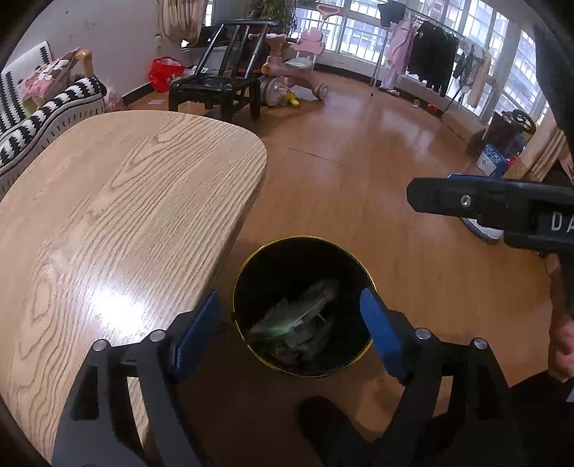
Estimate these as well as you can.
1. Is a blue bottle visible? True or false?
False
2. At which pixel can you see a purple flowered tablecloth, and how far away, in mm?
No purple flowered tablecloth visible
